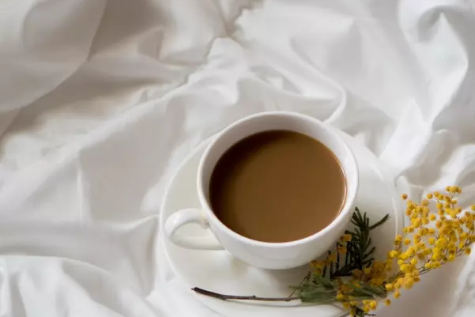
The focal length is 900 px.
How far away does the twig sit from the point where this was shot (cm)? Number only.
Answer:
55.0
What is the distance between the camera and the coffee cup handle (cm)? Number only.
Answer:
55.2
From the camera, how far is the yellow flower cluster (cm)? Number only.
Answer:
57.4
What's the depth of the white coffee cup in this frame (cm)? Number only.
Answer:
52.1
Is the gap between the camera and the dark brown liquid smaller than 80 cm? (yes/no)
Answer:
Yes.
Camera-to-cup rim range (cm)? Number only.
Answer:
51.8
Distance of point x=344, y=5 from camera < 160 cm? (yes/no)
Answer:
Yes.
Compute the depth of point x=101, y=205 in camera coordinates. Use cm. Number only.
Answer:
60.9
